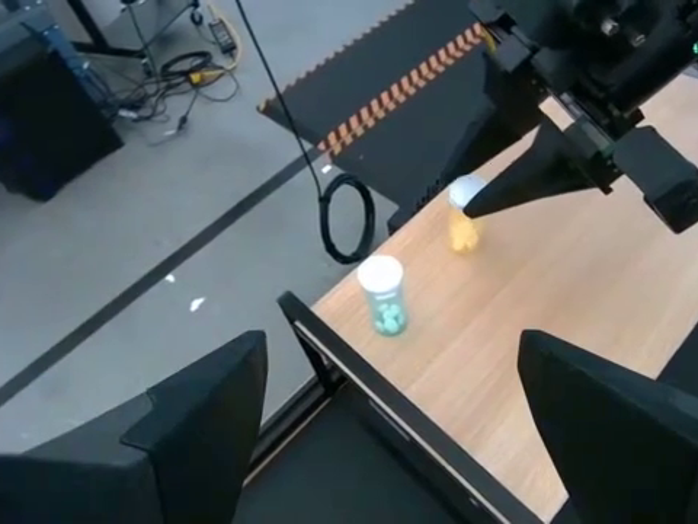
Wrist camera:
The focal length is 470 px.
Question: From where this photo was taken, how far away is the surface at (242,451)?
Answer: Roughly 3.1 in.

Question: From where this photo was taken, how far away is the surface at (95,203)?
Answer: Roughly 79.0 in.

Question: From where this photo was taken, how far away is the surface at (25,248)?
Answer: Roughly 75.9 in.

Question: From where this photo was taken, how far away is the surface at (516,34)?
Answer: Roughly 10.3 in.

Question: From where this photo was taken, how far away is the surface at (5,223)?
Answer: Roughly 80.1 in.

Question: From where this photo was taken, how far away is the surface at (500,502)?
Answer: Roughly 8.7 in.

